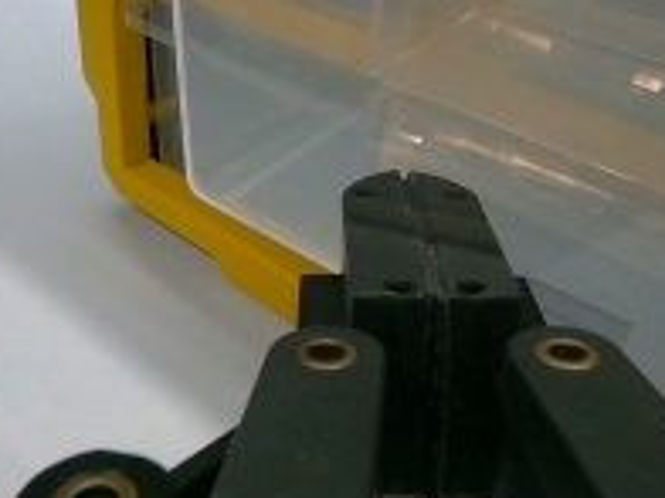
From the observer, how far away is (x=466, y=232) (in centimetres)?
10.8

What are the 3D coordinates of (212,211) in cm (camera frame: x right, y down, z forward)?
(-4.8, -1.5, 29.6)

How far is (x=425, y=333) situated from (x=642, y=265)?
0.367ft

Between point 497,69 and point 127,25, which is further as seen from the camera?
point 127,25

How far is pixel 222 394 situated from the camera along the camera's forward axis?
0.255 metres

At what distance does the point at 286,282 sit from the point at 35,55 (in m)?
0.270

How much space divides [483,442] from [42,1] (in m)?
0.515

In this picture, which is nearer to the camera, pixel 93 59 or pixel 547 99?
pixel 547 99

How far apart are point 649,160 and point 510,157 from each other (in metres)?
0.036

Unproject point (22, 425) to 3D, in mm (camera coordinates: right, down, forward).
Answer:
(-97, 55, 237)

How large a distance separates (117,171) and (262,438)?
268 mm

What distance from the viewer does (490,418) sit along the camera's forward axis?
0.089m

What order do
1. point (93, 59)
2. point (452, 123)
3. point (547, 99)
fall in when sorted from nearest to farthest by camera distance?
1. point (547, 99)
2. point (452, 123)
3. point (93, 59)

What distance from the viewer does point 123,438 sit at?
23.7 cm

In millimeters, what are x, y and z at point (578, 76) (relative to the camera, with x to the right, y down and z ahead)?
(58, -41, 170)

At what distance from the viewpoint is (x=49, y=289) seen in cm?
28.6

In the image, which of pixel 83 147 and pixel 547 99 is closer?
pixel 547 99

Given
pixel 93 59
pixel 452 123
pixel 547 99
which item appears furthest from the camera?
pixel 93 59

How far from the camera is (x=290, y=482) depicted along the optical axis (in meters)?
0.060

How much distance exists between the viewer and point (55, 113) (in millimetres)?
392

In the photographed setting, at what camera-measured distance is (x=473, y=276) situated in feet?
0.299

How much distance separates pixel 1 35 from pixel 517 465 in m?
0.471

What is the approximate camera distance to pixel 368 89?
0.214 meters
